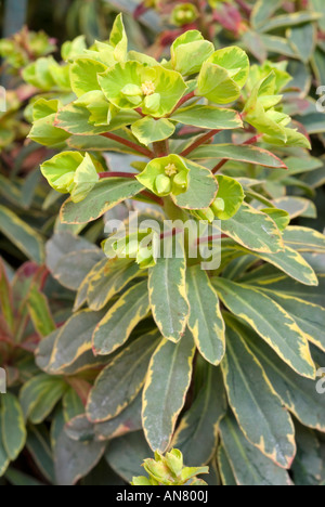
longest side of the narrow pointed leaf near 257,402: 59 millimeters
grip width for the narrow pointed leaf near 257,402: 17 millimeters
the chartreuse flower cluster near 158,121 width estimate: 94 millimeters
